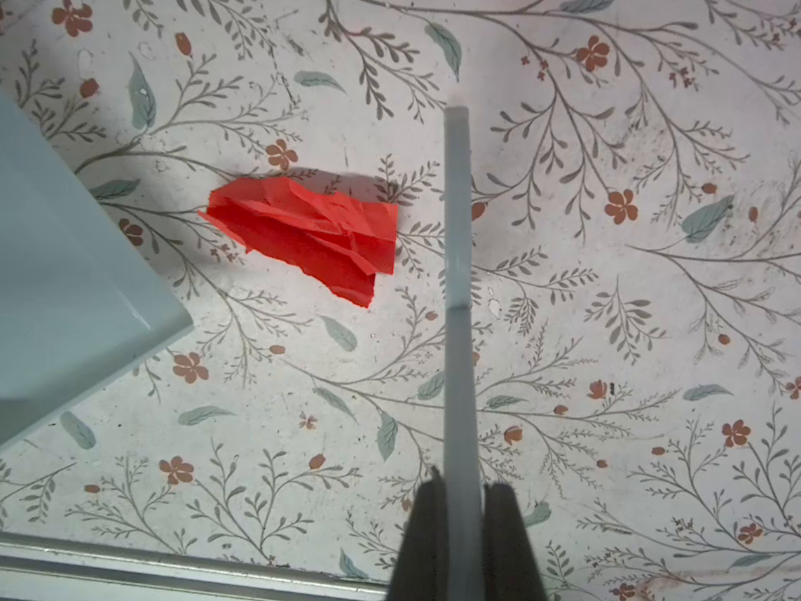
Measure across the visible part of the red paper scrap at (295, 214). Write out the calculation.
Actual span: about 8.9 cm
Edges: (231, 182), (394, 264)
Span in the image = sqrt((394 - 231)^2 + (264 - 182)^2) = 182 px
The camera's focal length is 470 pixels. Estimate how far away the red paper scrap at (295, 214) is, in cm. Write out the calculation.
Distance from the camera = focal length * actual span / span in the image = 470 * 8.9 / 182 = 23.0 cm
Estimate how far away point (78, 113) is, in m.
0.224
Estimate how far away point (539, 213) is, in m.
0.254
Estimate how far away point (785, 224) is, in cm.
26.7
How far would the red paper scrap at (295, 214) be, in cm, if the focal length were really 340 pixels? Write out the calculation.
Distance from the camera = focal length * actual span / span in the image = 340 * 8.9 / 182 = 16.6 cm
